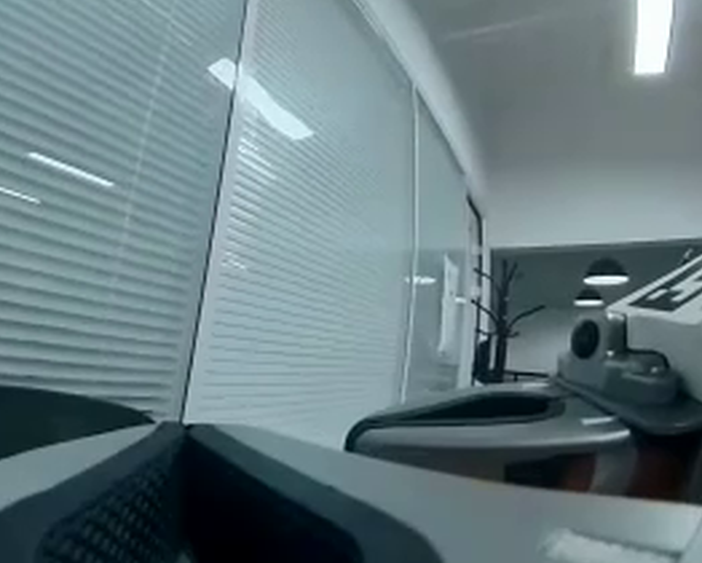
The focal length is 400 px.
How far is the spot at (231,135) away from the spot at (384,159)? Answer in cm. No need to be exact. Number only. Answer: 76
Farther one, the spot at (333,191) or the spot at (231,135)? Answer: spot at (333,191)
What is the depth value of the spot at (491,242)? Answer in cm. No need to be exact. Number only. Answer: 349
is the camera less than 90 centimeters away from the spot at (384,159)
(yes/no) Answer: no
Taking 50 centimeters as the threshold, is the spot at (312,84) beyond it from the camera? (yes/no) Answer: yes
